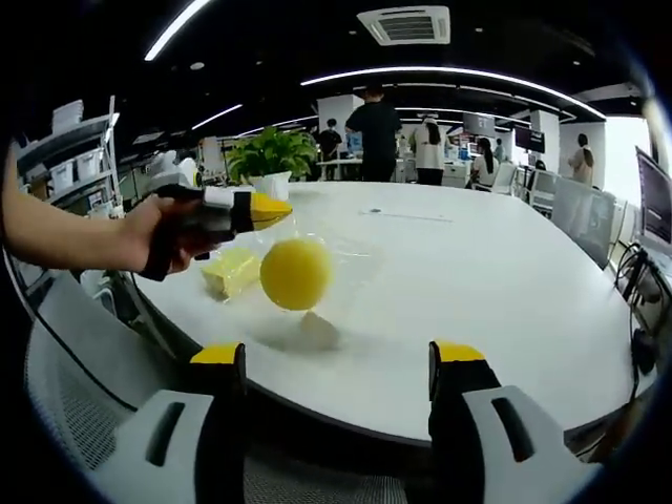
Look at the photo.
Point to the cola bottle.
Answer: Not visible
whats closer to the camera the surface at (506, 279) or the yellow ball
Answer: yellow ball
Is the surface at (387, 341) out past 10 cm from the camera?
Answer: Yes
